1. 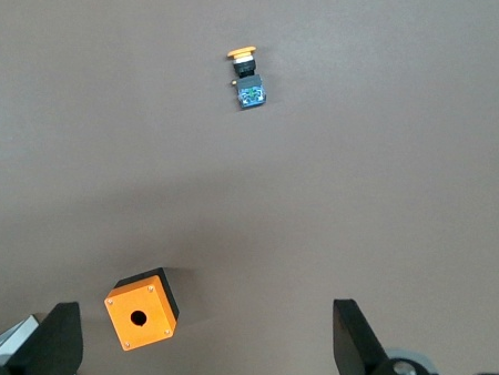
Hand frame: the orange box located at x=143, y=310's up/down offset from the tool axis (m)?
down 0.194

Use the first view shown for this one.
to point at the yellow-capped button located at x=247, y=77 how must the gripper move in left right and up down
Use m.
right 0.031 / up 0.111

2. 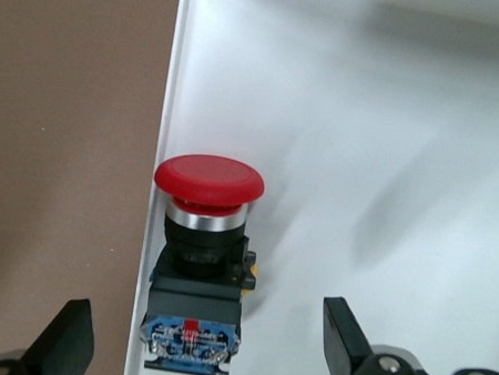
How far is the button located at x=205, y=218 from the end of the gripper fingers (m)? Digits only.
0.045

